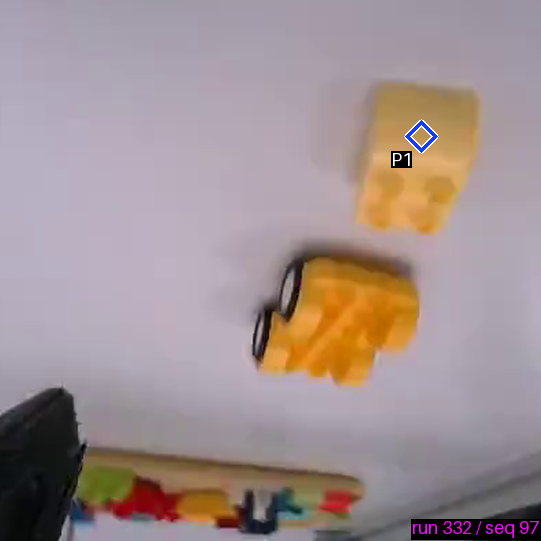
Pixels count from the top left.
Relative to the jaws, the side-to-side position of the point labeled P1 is 3 cm to the right.
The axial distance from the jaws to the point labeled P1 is 9 cm.
